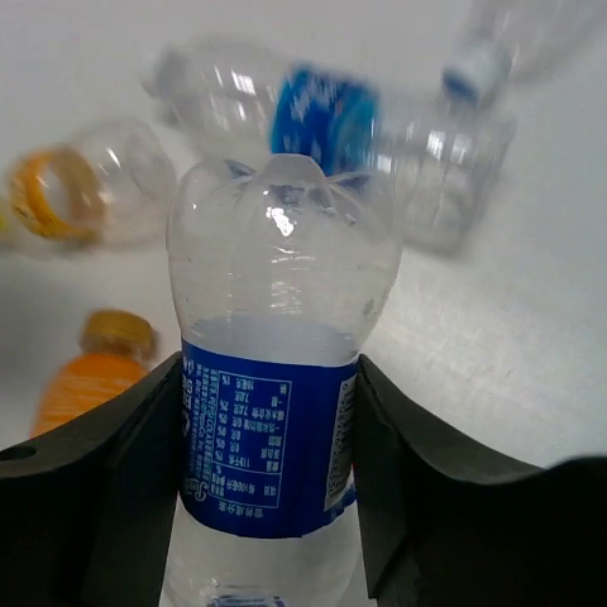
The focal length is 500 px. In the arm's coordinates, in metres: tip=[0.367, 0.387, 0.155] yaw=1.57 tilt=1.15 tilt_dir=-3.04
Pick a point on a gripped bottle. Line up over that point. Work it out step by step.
Gripped bottle: at (268, 419)
Going straight down, the gripper lands at: (271, 366)
Gap right in the picture ≈ 0.008 m
Gap up in the picture ≈ -0.017 m
Picture right, in the arm's axes = (cos(yaw), sin(yaw)) = (cos(1.57), sin(1.57)) = (0.001, 1.000)
Picture up, in the arm's axes = (-sin(yaw), cos(yaw)) = (-1.000, 0.001)
Move = gap right × picture right + gap up × picture up = 0.008 × (0.001, 1.000) + (-0.017) × (-1.000, 0.001) = (0.017, 0.008) m
Target = tip + move = (0.367, 0.387) + (0.017, 0.008) = (0.384, 0.395) m
Length of the move = √(0.017² + 0.008²) = 0.019 m
Lined up before moving (within 0.02 m)? 0.019 < 0.02, so yes
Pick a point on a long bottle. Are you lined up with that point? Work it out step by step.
Long bottle: at (330, 127)
Going straight down, the gripper lands at: (271, 366)
Gap right in the picture ≈ 0.008 m
Gap up in the picture ≈ 0.135 m
Picture right, in the arm's axes = (cos(yaw), sin(yaw)) = (cos(1.57), sin(1.57)) = (0.001, 1.000)
Picture up, in the arm's axes = (-sin(yaw), cos(yaw)) = (-1.000, 0.001)
Move = gap right × picture right + gap up × picture up = 0.008 × (0.001, 1.000) + 0.135 × (-1.000, 0.001) = (-0.135, 0.008) m
Target = tip + move = (0.367, 0.387) + (-0.135, 0.008) = (0.232, 0.395) m
Length of the move = √((-0.135)² + 0.008²) = 0.135 m
Lined up (within 0.02 m)? 0.135 ≥ 0.02, so no
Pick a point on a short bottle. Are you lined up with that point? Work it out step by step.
Short bottle: at (66, 195)
Going straight down, the gripper lands at: (271, 366)
Gap right in the picture ≈ -0.159 m
Gap up in the picture ≈ 0.124 m
Picture right, in the arm's axes = (cos(yaw), sin(yaw)) = (cos(1.57), sin(1.57)) = (0.001, 1.000)
Picture up, in the arm's axes = (-sin(yaw), cos(yaw)) = (-1.000, 0.001)
Move = gap right × picture right + gap up × picture up = -0.159 × (0.001, 1.000) + 0.124 × (-1.000, 0.001) = (-0.124, -0.159) m
Target = tip + move = (0.367, 0.387) + (-0.124, -0.159) = (0.243, 0.228) m
Length of the move = √((-0.124)² + (-0.159)²) = 0.202 m
Lined up (within 0.02 m)? 0.202 ≥ 0.02, so no
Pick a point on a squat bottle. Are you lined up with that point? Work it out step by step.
Squat bottle: at (96, 372)
Going straight down, the gripper lands at: (271, 366)
Gap right in the picture ≈ -0.121 m
Gap up in the picture ≈ 0.013 m
Picture right, in the arm's axes = (cos(yaw), sin(yaw)) = (cos(1.57), sin(1.57)) = (0.001, 1.000)
Picture up, in the arm's axes = (-sin(yaw), cos(yaw)) = (-1.000, 0.001)
Move = gap right × picture right + gap up × picture up = -0.121 × (0.001, 1.000) + 0.013 × (-1.000, 0.001) = (-0.013, -0.121) m
Target = tip + move = (0.367, 0.387) + (-0.013, -0.121) = (0.354, 0.266) m
Length of the move = √((-0.013)² + (-0.121)²) = 0.122 m
Lined up (within 0.02 m)? 0.122 ≥ 0.02, so no
